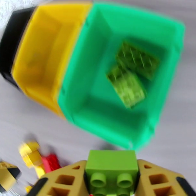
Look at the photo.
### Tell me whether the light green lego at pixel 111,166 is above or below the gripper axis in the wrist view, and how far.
Up by 1.9 centimeters.

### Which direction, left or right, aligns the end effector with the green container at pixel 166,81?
Right.

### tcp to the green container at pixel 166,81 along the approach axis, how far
6.5 centimeters.

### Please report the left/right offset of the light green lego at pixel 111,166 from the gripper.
Left by 0.3 centimeters.

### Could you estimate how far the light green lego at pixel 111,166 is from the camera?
7.0 centimeters.

